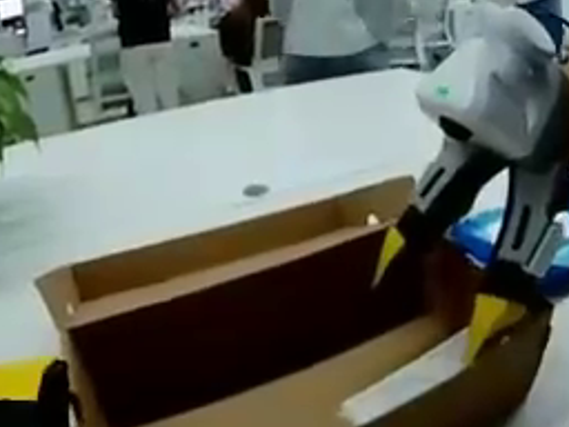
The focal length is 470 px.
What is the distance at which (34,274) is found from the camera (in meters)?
0.522

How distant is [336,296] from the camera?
37.2 centimetres

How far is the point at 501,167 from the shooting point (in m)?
0.282

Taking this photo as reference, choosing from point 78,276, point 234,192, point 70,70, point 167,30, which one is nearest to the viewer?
point 78,276

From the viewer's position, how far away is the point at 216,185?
704mm

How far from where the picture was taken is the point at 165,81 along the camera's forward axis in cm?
289.3

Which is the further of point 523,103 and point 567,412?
point 567,412

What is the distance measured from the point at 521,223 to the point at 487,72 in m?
0.091

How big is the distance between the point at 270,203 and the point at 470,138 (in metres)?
0.411

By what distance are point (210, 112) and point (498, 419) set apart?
0.955m

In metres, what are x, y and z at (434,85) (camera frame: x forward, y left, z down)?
(0.245, -0.083, -0.070)

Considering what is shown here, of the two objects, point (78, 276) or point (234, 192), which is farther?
point (234, 192)

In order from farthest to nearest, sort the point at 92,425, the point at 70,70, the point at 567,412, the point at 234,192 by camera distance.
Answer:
the point at 70,70, the point at 234,192, the point at 567,412, the point at 92,425

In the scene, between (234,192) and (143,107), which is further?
(143,107)

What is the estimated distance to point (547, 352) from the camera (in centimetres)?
33.1

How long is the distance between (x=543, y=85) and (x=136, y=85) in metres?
2.953

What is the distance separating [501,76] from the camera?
21.3cm

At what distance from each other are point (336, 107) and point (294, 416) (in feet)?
2.663

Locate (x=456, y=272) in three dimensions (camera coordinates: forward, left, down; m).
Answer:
(0.344, -0.131, 0.048)

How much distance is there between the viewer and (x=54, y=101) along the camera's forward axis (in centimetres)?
286.4

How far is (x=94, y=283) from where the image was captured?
438 mm

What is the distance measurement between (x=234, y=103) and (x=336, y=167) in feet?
1.666

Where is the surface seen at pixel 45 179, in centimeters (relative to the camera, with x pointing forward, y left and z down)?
(80.6, 45.2, -5.3)
